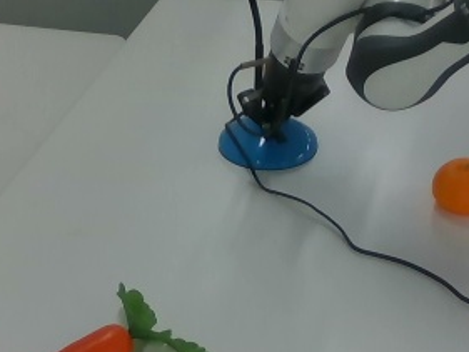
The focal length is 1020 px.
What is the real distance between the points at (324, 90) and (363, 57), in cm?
24.6
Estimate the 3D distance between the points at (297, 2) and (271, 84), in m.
0.15
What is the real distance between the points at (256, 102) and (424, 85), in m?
0.28
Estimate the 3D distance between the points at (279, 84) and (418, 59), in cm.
23.4
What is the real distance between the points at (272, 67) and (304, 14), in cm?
12.1
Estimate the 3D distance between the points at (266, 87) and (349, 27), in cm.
14.8
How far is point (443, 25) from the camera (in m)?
1.03
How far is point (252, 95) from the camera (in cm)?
129.8
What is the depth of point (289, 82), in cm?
124.6
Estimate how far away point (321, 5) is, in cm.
111.5
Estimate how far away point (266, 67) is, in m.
1.27
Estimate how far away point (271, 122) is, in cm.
135.3
